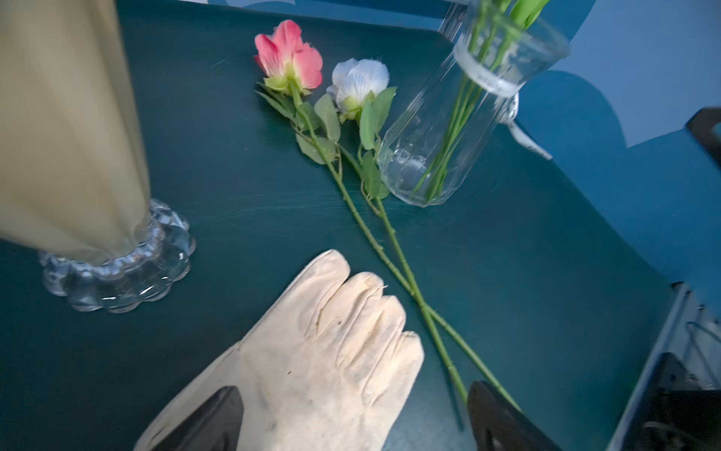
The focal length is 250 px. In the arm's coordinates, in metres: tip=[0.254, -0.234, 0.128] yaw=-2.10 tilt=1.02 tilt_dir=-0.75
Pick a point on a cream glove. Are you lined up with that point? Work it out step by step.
Cream glove: at (321, 368)
Going straight down, the gripper lands at: (307, 389)
Offset right in the image ≈ 0.010 m
Offset up in the image ≈ 0.013 m
Image right, in the arm's axes = (cos(yaw), sin(yaw)) = (cos(-2.10), sin(-2.10)) = (-0.505, -0.863)
Image up, in the arm's axes = (-sin(yaw), cos(yaw)) = (0.863, -0.505)
Move = offset right * image right + offset up * image up = 0.010 * (-0.505, -0.863) + 0.013 * (0.863, -0.505) = (0.006, -0.015) m
New position = tip + move = (0.254, -0.234) + (0.006, -0.015) = (0.260, -0.249) m
Length of the move = sqrt(0.006^2 + (-0.015)^2) = 0.016 m
Lined up (within 0.02 m)? 0.016 < 0.02, so yes
